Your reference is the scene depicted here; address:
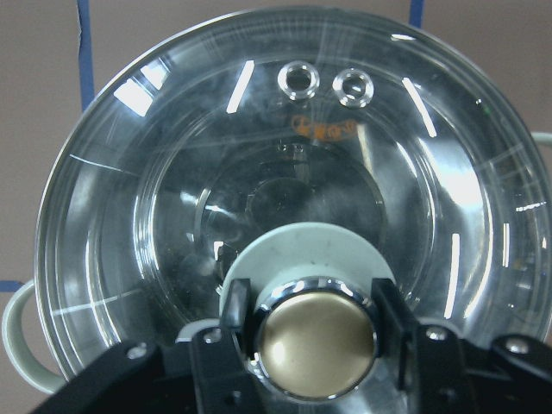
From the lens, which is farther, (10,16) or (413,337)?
(10,16)

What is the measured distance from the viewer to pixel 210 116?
7.94 inches

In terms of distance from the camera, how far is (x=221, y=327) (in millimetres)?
116

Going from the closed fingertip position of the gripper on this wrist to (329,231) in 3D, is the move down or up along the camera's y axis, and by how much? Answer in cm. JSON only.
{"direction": "up", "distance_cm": 2.9}

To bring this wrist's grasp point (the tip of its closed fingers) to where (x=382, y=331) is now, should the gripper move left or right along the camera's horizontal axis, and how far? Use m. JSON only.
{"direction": "right", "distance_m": 0.022}

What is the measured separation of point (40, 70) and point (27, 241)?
0.131 metres

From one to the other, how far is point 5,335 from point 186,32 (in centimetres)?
17.2

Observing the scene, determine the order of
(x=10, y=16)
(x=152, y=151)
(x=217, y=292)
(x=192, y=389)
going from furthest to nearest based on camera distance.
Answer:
(x=10, y=16), (x=217, y=292), (x=152, y=151), (x=192, y=389)

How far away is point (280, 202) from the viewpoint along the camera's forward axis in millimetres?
233

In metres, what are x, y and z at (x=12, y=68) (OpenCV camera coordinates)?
(-0.196, -0.099, 0.291)

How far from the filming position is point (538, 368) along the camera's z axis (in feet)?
0.313

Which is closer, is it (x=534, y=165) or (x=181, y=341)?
(x=181, y=341)

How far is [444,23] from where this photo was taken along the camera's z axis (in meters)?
0.297

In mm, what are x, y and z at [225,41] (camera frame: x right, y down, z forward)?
(-25, -71, 174)

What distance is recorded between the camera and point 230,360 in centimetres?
9.8

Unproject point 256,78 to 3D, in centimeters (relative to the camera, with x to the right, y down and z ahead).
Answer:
(-1.3, -6.0, 19.2)

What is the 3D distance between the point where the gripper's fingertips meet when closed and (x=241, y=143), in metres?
0.098

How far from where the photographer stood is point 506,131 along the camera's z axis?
0.578ft

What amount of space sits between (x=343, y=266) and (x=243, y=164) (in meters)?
0.098

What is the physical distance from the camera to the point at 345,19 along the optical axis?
0.552 feet

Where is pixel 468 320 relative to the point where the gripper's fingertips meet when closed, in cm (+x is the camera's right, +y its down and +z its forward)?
(8.6, 2.1, 5.2)

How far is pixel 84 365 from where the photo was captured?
19.4cm

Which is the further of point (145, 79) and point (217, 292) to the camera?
point (217, 292)

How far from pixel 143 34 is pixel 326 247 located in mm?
230

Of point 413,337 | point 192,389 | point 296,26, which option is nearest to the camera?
point 192,389

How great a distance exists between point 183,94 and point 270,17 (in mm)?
52

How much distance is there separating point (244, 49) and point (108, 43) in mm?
163
